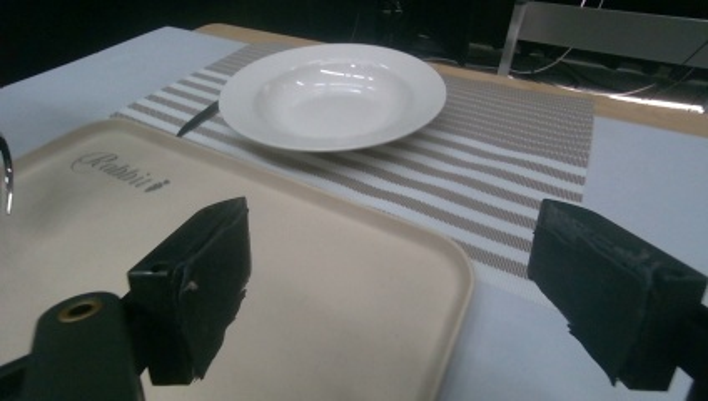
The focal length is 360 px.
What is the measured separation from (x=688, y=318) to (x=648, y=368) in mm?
12

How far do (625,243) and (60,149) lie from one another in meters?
0.418

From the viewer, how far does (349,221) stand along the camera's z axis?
26.1cm

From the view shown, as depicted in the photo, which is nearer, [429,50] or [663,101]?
[663,101]

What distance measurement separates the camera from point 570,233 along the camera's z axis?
0.256 ft

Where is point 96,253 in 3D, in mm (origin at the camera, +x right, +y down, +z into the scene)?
(-176, 36, 246)

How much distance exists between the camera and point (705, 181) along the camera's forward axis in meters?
0.287

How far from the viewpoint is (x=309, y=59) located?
408 millimetres

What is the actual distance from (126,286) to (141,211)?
70 mm

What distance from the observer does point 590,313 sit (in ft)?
0.243

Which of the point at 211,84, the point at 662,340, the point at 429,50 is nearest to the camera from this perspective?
the point at 662,340

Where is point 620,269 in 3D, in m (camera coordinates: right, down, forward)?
(0.049, 0.013, 0.066)

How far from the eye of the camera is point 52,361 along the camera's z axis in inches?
1.96

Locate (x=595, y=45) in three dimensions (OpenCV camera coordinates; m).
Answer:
(0.945, -0.603, 1.407)

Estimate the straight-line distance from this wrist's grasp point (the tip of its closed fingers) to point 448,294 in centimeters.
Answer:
12.5

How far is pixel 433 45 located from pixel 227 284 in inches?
83.16

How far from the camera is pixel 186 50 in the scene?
51.8 centimetres

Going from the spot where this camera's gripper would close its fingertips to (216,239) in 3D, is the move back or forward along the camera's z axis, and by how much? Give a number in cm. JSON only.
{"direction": "back", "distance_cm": 3.8}

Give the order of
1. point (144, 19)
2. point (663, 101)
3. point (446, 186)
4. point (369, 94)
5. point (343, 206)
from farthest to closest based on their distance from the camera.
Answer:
1. point (663, 101)
2. point (144, 19)
3. point (369, 94)
4. point (446, 186)
5. point (343, 206)

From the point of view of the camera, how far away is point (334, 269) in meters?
0.232

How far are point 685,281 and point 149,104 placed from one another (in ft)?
1.508

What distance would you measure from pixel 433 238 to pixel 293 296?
0.316ft

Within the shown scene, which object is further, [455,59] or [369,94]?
[455,59]

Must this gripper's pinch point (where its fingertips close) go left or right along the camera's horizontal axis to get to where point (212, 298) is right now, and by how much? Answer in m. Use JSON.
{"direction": "left", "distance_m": 0.037}

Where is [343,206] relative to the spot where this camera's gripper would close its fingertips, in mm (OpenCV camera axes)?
(-16, -2, 151)

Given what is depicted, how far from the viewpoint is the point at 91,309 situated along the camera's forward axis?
0.061 meters
